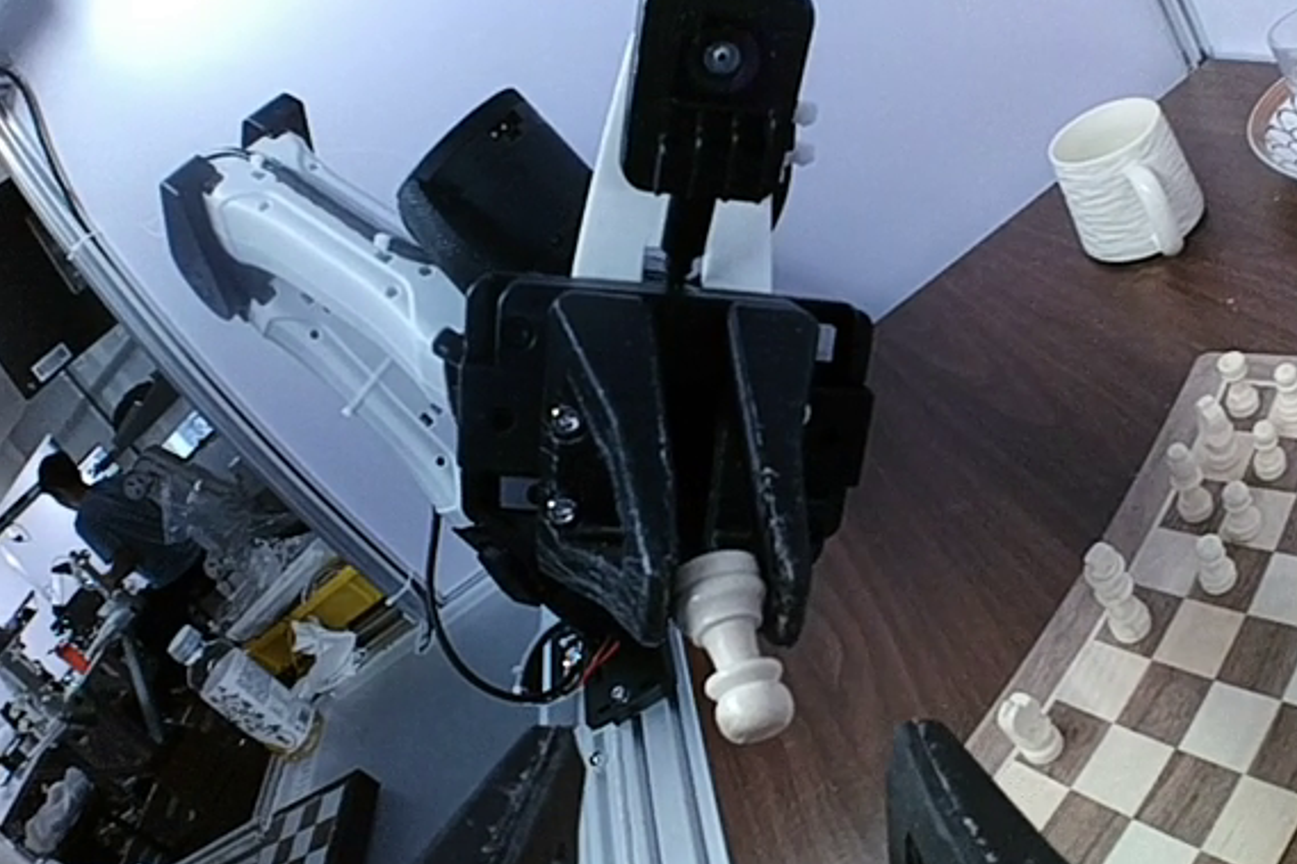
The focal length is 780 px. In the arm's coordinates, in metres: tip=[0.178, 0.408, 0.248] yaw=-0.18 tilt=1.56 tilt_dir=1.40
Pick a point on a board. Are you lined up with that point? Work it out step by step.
Board: at (1250, 760)
Going straight down, the gripper lands: below the picture
Offset right in the picture ≈ 0.074 m
Offset up in the picture ≈ 0.062 m
Picture right, in the arm's axes = (cos(yaw), sin(yaw)) = (cos(-0.18), sin(-0.18)) = (0.984, -0.179)
Picture up, in the arm's axes = (-sin(yaw), cos(yaw)) = (0.179, 0.984)
Move = offset right × picture right + offset up × picture up = 0.074 × (0.984, -0.179) + 0.062 × (0.179, 0.984) = (0.084, 0.048) m
New position = tip + move = (0.178, 0.408) + (0.084, 0.048) = (0.262, 0.456) m
Distance to move = √(0.084² + 0.048²) = 0.097 m
Lined up (within 0.02 m)? 0.097 ≥ 0.02, so no
